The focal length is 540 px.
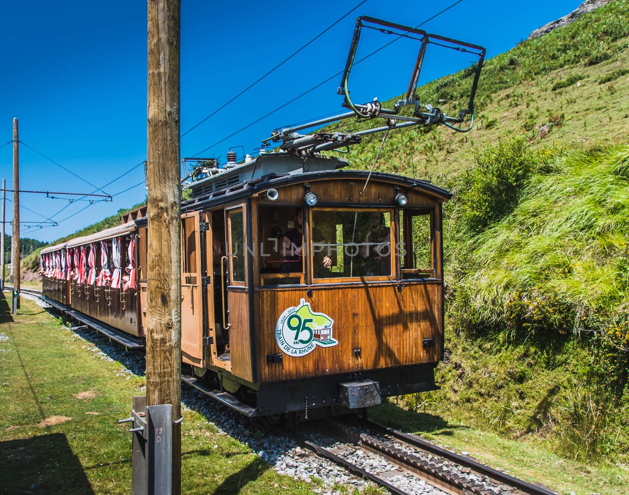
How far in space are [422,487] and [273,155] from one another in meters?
5.07

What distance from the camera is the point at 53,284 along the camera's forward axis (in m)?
23.2

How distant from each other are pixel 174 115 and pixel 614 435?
246 inches

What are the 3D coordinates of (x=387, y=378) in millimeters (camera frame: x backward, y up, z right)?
(-7277, -1771, 986)

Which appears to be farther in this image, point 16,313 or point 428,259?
point 16,313

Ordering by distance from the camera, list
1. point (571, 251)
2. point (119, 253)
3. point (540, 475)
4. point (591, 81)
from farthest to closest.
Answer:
point (591, 81)
point (119, 253)
point (571, 251)
point (540, 475)

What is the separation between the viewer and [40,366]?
39.0ft

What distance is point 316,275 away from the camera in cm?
679

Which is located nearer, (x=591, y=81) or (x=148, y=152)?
(x=148, y=152)

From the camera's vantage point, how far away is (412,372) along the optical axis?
7.48 m

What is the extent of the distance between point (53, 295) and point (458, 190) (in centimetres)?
1823

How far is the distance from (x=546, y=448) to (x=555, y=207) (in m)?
4.77

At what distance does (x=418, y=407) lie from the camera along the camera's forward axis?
9.14 metres

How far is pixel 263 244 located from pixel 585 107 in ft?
45.6

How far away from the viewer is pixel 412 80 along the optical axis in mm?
7043

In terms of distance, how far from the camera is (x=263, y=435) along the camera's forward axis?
7.34 meters

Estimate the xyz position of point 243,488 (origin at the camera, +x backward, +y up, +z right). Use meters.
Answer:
(-5.63, -2.53, -0.74)

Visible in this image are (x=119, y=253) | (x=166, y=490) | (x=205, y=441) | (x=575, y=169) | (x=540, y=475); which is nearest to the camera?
(x=166, y=490)

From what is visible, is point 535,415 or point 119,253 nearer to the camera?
point 535,415

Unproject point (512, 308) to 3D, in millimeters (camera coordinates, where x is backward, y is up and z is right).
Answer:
(-8445, -963, 3101)

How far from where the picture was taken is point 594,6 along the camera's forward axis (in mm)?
41312

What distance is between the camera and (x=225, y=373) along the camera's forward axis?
24.6 feet

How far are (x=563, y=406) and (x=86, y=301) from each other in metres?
14.0
